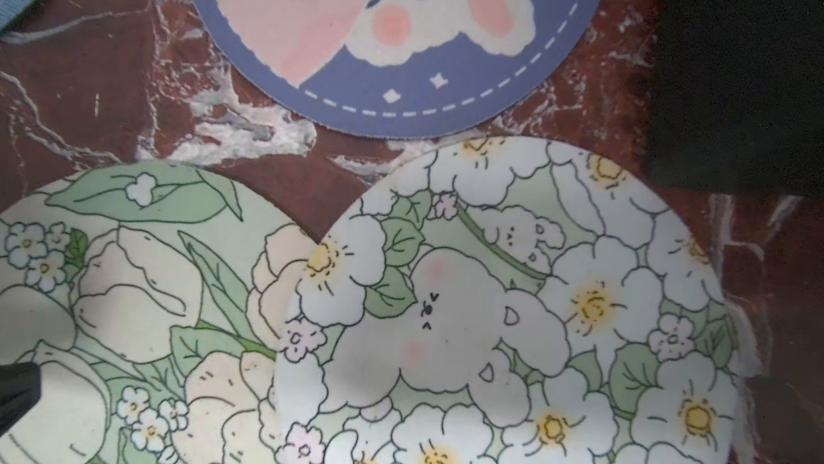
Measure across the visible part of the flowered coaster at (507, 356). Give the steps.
Actual size ≈ 18.0 cm
Edge pixels: (276, 384), (734, 384)
Size in pixels = 734 − 276 = 458 px
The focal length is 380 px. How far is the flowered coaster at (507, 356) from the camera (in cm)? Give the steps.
Depth = focal length × actual size / size in pixels = 380 × 18.0 / 458 = 14.9 cm
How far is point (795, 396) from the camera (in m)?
0.154
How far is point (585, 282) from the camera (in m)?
0.152
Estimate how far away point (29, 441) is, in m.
0.147
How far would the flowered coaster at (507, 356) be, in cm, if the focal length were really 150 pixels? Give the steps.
Depth = focal length × actual size / size in pixels = 150 × 18.0 / 458 = 5.9 cm
